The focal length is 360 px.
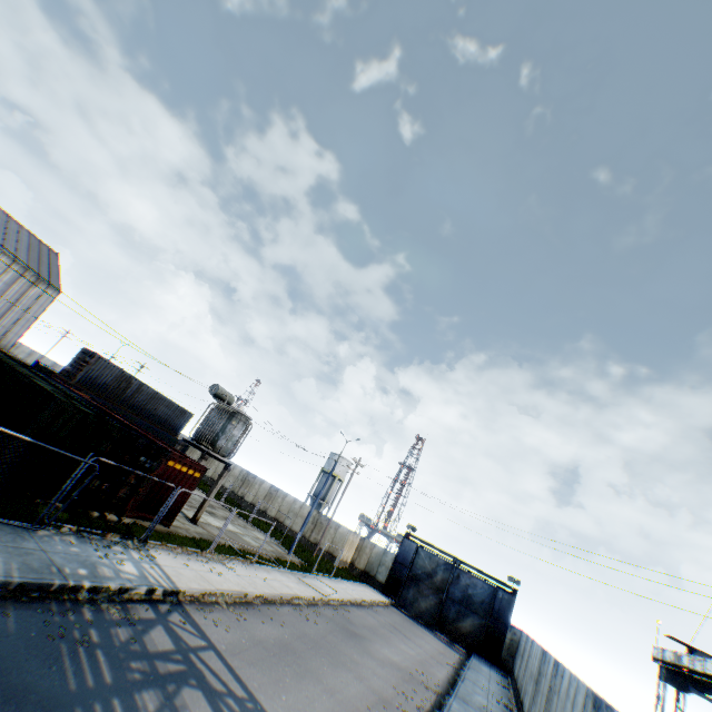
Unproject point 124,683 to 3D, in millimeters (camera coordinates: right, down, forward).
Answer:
(-4210, 5946, 6461)

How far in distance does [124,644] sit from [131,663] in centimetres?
60

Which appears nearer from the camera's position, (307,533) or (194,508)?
(194,508)

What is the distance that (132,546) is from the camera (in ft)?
39.3

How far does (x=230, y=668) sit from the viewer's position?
8781 mm

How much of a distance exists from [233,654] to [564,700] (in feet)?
30.9

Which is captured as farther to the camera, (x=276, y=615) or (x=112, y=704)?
(x=276, y=615)

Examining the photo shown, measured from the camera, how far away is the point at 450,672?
66.1ft

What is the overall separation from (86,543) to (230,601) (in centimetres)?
532

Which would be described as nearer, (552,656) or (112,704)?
(112,704)

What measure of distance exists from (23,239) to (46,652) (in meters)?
61.5

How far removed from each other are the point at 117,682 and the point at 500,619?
34535mm

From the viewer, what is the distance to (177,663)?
25.7 ft

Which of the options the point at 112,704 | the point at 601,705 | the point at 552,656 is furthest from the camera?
the point at 552,656

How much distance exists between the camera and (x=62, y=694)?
5.57m

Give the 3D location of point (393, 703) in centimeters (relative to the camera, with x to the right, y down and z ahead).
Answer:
(125, 1167, 1195)

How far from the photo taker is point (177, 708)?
659 centimetres

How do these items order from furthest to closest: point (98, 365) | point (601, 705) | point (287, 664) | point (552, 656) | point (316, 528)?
point (316, 528) > point (98, 365) > point (552, 656) > point (287, 664) > point (601, 705)

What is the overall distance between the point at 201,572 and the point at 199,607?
8.63 ft

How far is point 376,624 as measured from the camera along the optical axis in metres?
21.7

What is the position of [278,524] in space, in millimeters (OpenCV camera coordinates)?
(-8362, 18227, 38500)

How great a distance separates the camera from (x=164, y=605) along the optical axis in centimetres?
995

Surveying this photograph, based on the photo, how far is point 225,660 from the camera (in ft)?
29.5
